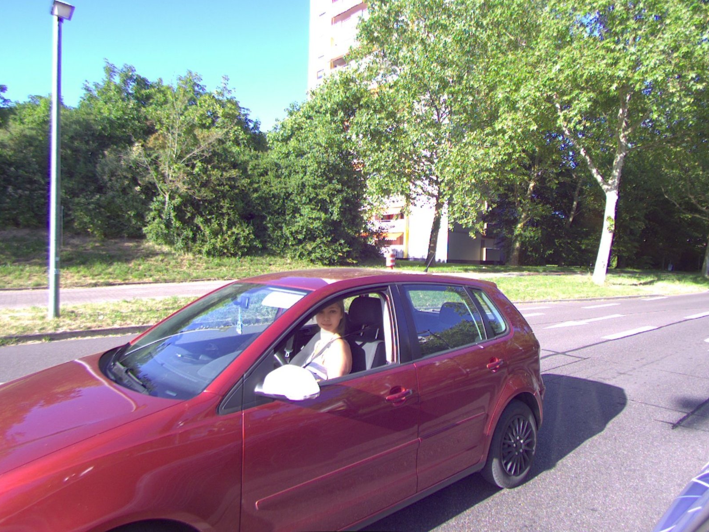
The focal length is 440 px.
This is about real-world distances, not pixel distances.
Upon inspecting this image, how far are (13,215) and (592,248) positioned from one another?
42.5 metres

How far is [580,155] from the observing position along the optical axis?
27309mm

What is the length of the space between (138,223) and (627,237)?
4327cm

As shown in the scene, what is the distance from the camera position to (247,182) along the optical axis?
71.3ft

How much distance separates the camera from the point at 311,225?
21454 mm

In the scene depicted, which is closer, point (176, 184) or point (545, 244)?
point (176, 184)

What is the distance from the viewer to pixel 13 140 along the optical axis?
20.4 meters

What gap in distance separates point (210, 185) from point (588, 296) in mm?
17528

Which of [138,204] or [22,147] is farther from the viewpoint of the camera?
[22,147]

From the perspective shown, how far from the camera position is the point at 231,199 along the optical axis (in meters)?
20.8

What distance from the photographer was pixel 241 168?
22978 millimetres

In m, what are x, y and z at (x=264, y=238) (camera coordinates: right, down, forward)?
(-4.49, -1.33, 21.84)

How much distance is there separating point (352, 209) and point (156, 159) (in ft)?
33.2

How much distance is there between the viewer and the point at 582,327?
10.5 metres

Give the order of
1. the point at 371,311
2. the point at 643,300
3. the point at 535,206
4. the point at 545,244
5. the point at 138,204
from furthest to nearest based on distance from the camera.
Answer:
1. the point at 545,244
2. the point at 535,206
3. the point at 138,204
4. the point at 643,300
5. the point at 371,311

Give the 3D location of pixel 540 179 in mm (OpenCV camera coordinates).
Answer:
(16911, -7573, 40034)

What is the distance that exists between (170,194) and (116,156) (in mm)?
3948

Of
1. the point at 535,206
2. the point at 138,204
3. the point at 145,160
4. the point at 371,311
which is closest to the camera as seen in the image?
the point at 371,311

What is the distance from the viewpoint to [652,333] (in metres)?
9.78

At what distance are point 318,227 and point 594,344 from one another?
15.7 metres

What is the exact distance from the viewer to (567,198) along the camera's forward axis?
39.7m

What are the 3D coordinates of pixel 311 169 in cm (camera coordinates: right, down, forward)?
(-221, -476, 2236)
